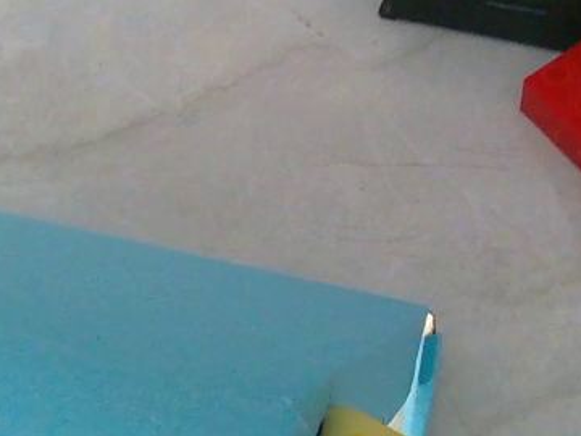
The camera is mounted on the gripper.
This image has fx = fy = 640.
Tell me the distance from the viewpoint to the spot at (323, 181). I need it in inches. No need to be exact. 10 in
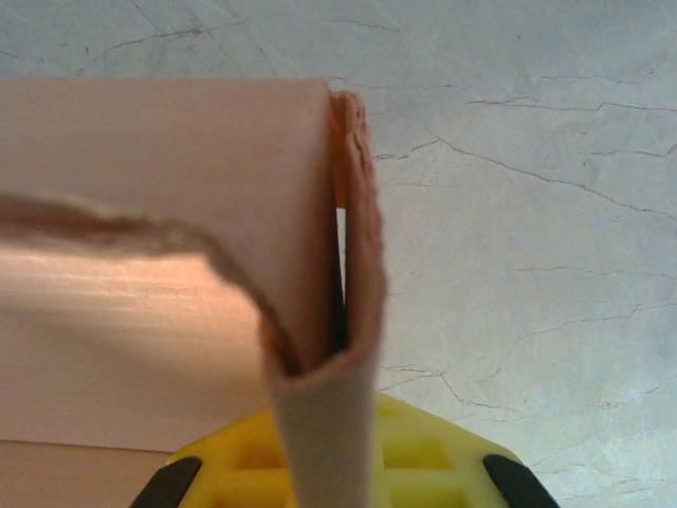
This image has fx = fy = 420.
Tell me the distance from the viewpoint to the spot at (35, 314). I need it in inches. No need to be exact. 3 in
